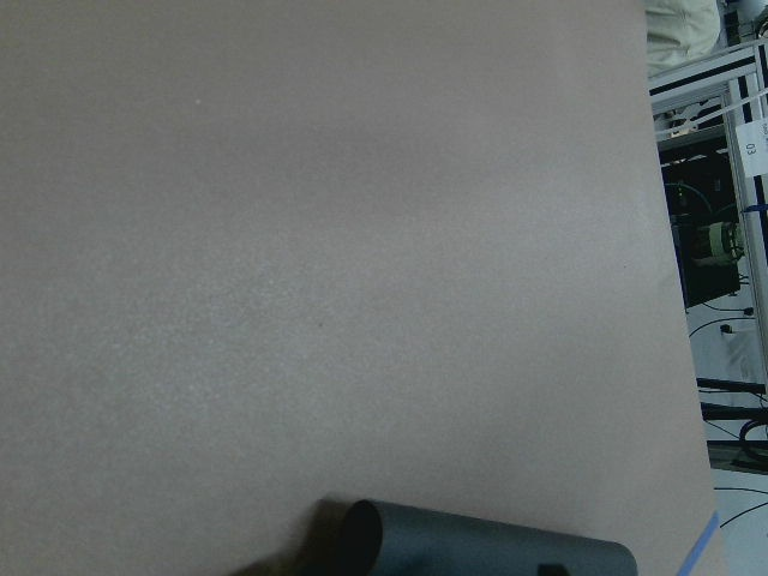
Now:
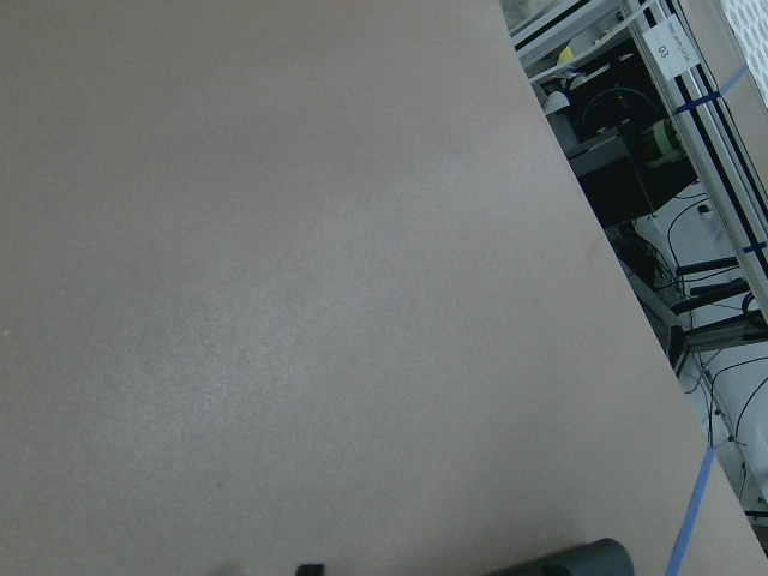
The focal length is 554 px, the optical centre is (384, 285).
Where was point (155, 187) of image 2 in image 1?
[342, 40]
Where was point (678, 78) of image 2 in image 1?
[757, 178]
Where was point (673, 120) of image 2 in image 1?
[741, 217]
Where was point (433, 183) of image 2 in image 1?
[555, 153]
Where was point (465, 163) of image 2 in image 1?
[583, 150]
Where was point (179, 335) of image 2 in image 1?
[327, 176]
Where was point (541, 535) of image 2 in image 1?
[562, 515]
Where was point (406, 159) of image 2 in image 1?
[539, 121]
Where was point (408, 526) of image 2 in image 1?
[459, 445]
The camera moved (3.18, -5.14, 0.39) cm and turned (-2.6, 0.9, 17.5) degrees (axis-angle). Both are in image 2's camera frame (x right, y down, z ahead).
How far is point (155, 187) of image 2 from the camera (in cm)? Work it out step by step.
Same point in image 1: (342, 40)
Lens distortion: small
Without the rotation = (342, 40) rotated by (2.6, -0.9, -17.5) degrees = (255, 35)
Shift in y = 35 - 187 = -152 px
Pixels from centre = 35 - 285 = -250 px
Depth = (focal length · move down - pixels from centre · move ahead) / shift = (554 · (-5.14) - (-250) · 0.39) / (-152) = (-2847.56 - (-97.5)) / (-152) = -2750.06 / (-152) = 18.1 cm
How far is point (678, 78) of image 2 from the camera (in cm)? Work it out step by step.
Same point in image 1: (757, 178)
Lens distortion: small
Without the rotation = (757, 178) rotated by (2.6, -0.9, -17.5) degrees = (697, 46)
Shift in y = 46 - 78 = -32 px
Pixels from centre = 46 - 285 = -239 px
Depth = (focal length · move down - pixels from centre · move ahead) / shift = (554 · (-5.14) - (-239) · 0.39) / (-32) = (-2847.56 - (-93.21)) / (-32) = -2754.35 / (-32) = 86.1 cm
